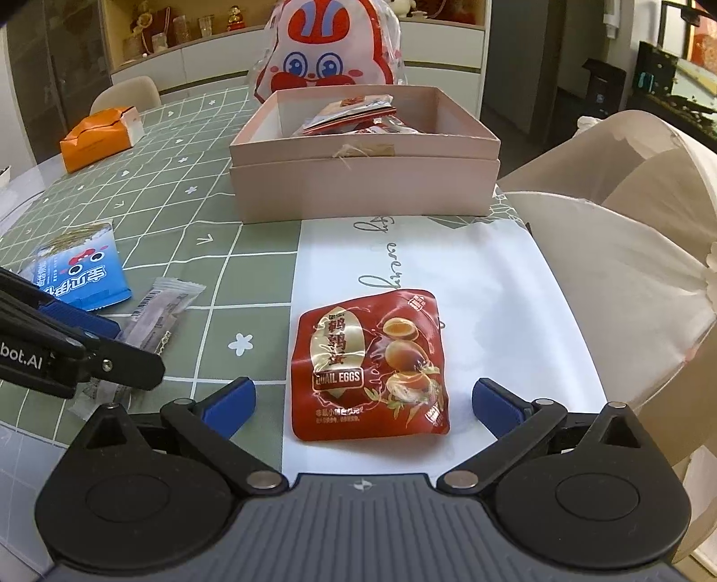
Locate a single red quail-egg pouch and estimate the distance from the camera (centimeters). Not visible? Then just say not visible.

(372, 363), 14.6 centimeters

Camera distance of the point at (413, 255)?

Approx. 21.9 centimeters

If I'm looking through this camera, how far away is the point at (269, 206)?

Approx. 23.8 centimeters

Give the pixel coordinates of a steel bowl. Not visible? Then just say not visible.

not visible

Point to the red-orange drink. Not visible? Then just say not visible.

not visible

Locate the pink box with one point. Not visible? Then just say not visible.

(363, 184)

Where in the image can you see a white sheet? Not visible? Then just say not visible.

(471, 269)

